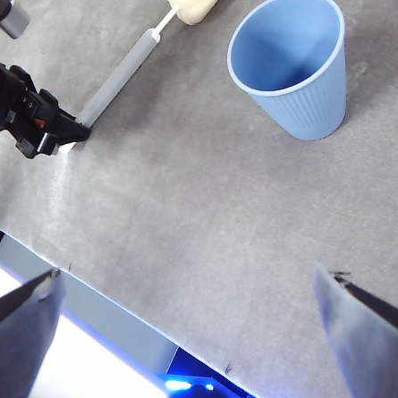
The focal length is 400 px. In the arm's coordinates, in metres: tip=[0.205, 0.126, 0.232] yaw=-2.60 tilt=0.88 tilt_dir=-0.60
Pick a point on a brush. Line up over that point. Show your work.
Brush: at (118, 77)
Going straight down, the gripper lands at: (317, 336)
Error right in the image ≈ -0.204 m
Error up in the image ≈ 0.313 m
Image right, in the arm's axes = (cos(yaw), sin(yaw)) = (cos(-2.60), sin(-2.60)) = (-0.857, -0.516)
Image up, in the arm's axes = (-sin(yaw), cos(yaw)) = (0.516, -0.857)
Move = error right · image right + error up · image up = -0.204 · (-0.857, -0.516) + 0.313 · (0.516, -0.857) = (0.336, -0.163) m
Goal = tip + move = (0.205, 0.126) + (0.336, -0.163) = (0.541, -0.037) m
Length of the move = √(0.336² + (-0.163)²) = 0.373 m
Lined up before the move (within 0.02 m)? 0.373 ≥ 0.02, so no
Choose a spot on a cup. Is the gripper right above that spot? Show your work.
Cup: at (310, 108)
Going straight down, the gripper lands at: (317, 336)
Error right in the image ≈ 0.027 m
Error up in the image ≈ 0.150 m
Image right, in the arm's axes = (cos(yaw), sin(yaw)) = (cos(-2.60), sin(-2.60)) = (-0.857, -0.516)
Image up, in the arm's axes = (-sin(yaw), cos(yaw)) = (0.516, -0.857)
Move = error right · image right + error up · image up = 0.027 · (-0.857, -0.516) + 0.150 · (0.516, -0.857) = (0.054, -0.142) m
Goal = tip + move = (0.205, 0.126) + (0.054, -0.142) = (0.259, -0.016) m
Length of the move = √(0.054² + (-0.142)²) = 0.152 m
Lined up (within 0.02 m)? 0.152 ≥ 0.02, so no
